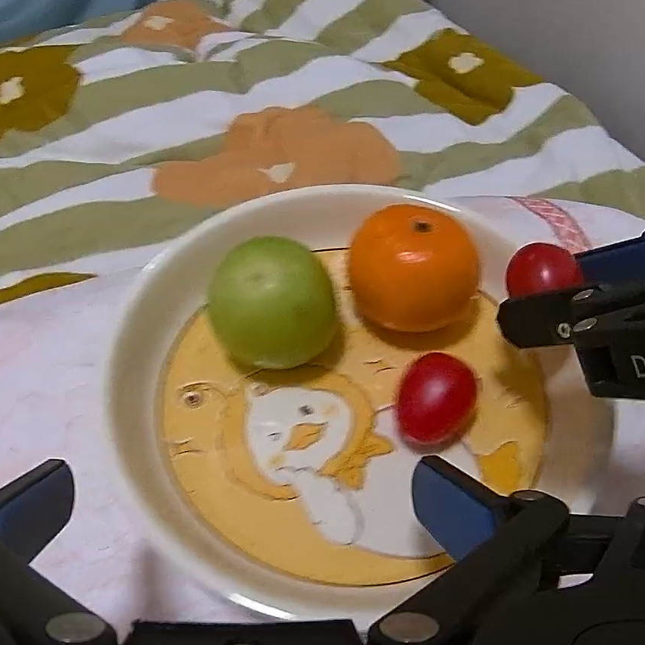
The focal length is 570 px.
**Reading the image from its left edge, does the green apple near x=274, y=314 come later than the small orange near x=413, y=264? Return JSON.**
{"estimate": "no"}

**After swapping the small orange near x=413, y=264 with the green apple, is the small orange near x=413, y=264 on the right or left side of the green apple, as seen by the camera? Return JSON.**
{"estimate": "left"}

